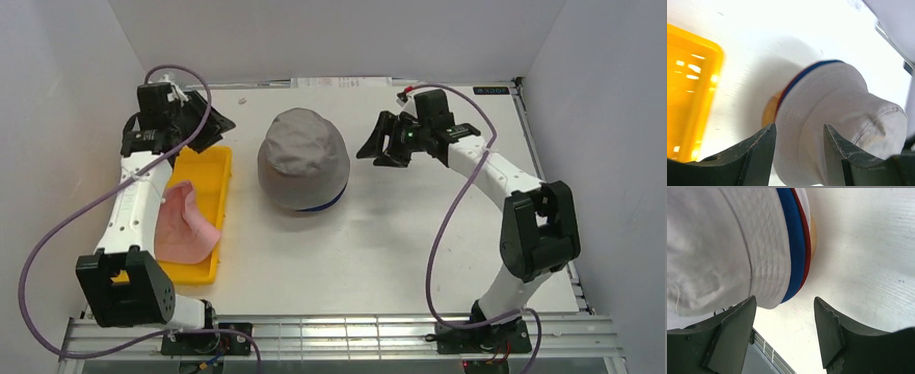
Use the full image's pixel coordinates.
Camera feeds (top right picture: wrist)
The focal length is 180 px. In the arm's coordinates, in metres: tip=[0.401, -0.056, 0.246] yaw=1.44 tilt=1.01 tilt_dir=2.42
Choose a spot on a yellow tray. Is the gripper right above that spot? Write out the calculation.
Yellow tray: pixel (689, 89)
Going straight down, the gripper lands at: (722, 107)
Gap right in the image ≈ -0.051 m
Gap up in the image ≈ 0.034 m
Image right, in the arm's axes = (cos(yaw), sin(yaw)) = (cos(1.44), sin(1.44)) = (0.130, 0.991)
Image up, in the arm's axes = (-sin(yaw), cos(yaw)) = (-0.991, 0.130)
Move = gap right · image right + gap up · image up = -0.051 · (0.130, 0.991) + 0.034 · (-0.991, 0.130) = (-0.040, -0.046) m
Target = tip + move = (0.401, -0.056) + (-0.040, -0.046) = (0.361, -0.102) m
Length of the move = √((-0.040)² + (-0.046)²) = 0.061 m
Lined up (within 0.02 m)? 0.061 ≥ 0.02, so no
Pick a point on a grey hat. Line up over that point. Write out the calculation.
Grey hat: pixel (844, 111)
Going straight down, the gripper lands at: (722, 107)
Gap right in the image ≈ 0.098 m
Gap up in the image ≈ 0.005 m (as if seen from straight overhead; perspective puts the point's pixel below the landing spot)
Image right, in the arm's axes = (cos(yaw), sin(yaw)) = (cos(1.44), sin(1.44)) = (0.130, 0.991)
Image up, in the arm's axes = (-sin(yaw), cos(yaw)) = (-0.991, 0.130)
Move = gap right · image right + gap up · image up = 0.098 · (0.130, 0.991) + 0.005 · (-0.991, 0.130) = (0.008, 0.098) m
Target = tip + move = (0.401, -0.056) + (0.008, 0.098) = (0.409, 0.042) m
Length of the move = √(0.008² + 0.098²) = 0.098 m
Lined up before moving (within 0.02 m)? 0.098 ≥ 0.02, so no
